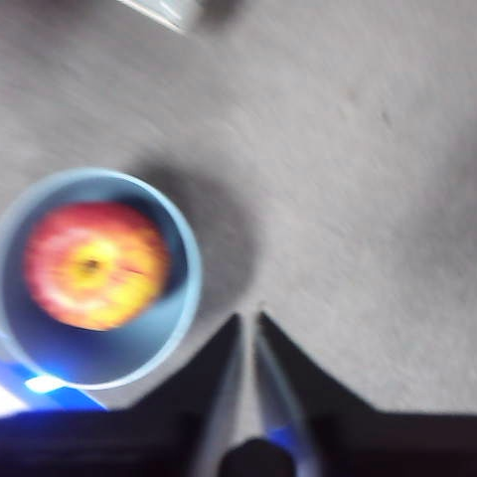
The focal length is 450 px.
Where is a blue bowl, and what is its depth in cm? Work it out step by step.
Position in the image: (89, 360)
Endpoints: (52, 375), (134, 178)
Apparent size = sqrt((134 - 52)^2 + (375 - 178)^2) = 213 px
Real size ≈ 12.0 cm
Distance from the camera = focal length * real size / apparent size = 450 * 12.0 / 213 = 25.4 cm
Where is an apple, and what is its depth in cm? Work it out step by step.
Position in the image: (96, 263)
Endpoints: (24, 266), (169, 266)
Apparent size = 169 - 24 = 145 px
Real size ≈ 7.7 cm
Distance from the camera = focal length * real size / apparent size = 450 * 7.7 / 145 = 23.9 cm
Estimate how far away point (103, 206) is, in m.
0.246
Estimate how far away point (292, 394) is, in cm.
8.5
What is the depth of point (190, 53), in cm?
30.2
